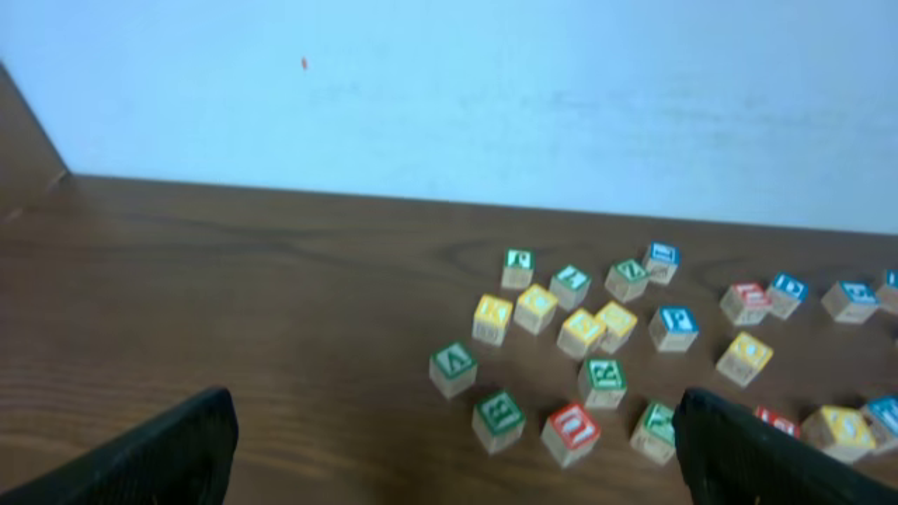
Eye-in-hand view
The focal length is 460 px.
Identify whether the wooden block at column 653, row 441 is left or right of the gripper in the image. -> Right
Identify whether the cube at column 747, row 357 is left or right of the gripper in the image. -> Right
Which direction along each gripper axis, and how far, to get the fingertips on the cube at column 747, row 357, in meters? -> Right: 0.261 meters, down: 0.187 meters and forward: 0.250 meters
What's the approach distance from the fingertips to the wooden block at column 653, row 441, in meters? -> Approx. 0.179 meters
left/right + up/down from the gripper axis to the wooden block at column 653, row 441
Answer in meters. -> Right: 0.155 meters and down: 0.211 meters
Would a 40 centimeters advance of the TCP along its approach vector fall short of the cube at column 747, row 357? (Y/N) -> N
